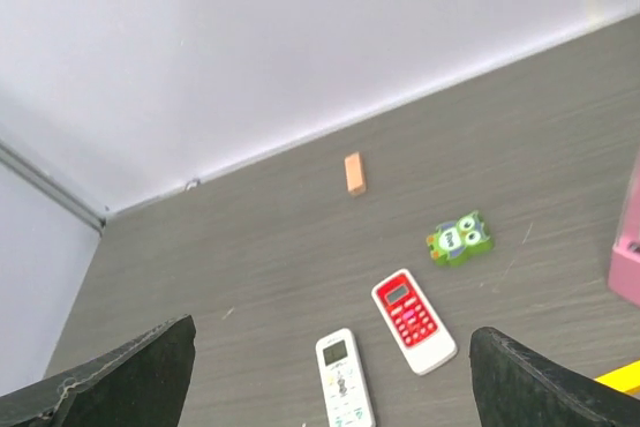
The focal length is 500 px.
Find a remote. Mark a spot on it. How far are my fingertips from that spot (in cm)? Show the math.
Where the fingertips would meet: pixel (329, 335), depth ~ 14.9 cm
Remote: pixel (338, 357), depth ~ 58.3 cm
Forward = object depth - fingertip depth = 58.3 - 14.9 = 43.4 cm
Right of the fingertips ~ 0.1 cm
Down from the fingertips ~ 7.4 cm
Straight-line distance = sqrt(forward**2 + right**2 + down**2) = sqrt(43.4**2 + 0.1**2 + 7.4**2) = 44.0 cm
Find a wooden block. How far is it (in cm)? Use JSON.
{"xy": [352, 162], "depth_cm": 77.1}
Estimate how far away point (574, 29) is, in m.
0.71
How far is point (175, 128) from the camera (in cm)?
93.1
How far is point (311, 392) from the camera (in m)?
0.60
